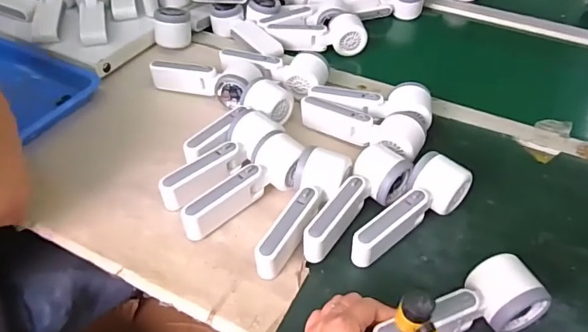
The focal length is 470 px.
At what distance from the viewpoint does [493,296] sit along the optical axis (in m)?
0.428

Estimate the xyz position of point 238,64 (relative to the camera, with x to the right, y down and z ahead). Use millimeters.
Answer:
(-82, -149, 688)

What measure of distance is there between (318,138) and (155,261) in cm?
27.6

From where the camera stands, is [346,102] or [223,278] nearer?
[223,278]

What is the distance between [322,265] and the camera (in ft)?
1.629

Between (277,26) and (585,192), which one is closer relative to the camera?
(585,192)

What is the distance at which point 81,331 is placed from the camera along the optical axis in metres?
0.718

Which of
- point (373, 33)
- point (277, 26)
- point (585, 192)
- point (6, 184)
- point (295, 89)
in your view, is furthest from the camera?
point (373, 33)

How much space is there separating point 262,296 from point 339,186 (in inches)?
5.73

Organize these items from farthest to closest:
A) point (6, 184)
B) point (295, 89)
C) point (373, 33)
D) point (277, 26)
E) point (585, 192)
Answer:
point (373, 33) → point (277, 26) → point (295, 89) → point (585, 192) → point (6, 184)

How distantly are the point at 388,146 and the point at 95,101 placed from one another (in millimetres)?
449

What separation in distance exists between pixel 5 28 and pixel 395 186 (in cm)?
62.4

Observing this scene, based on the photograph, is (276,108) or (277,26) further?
(277,26)

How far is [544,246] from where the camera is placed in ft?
1.703

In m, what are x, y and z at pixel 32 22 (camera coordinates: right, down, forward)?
(-0.418, -0.230, 0.746)

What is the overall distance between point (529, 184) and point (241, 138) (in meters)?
0.365

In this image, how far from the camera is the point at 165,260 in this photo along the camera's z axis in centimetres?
49.6

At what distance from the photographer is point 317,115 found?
641 mm

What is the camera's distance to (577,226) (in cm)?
54.5

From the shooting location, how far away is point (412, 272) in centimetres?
49.1

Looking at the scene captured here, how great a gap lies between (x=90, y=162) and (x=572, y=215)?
667 millimetres

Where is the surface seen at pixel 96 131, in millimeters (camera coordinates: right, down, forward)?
(-306, -53, 726)

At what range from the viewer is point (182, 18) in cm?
77.5
